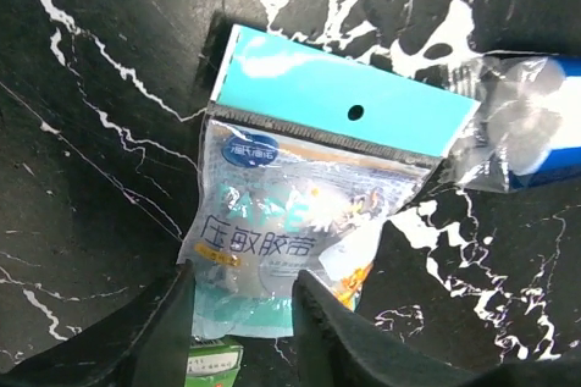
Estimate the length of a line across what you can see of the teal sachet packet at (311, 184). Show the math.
Physical size ≈ 8.9 cm
Edge pixels: (262, 337), (352, 60)
Size in the image = √((352 - 262)² + (337 - 60)²) = 291 px
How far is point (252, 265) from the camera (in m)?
0.142
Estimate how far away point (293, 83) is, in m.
0.119
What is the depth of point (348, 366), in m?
0.073
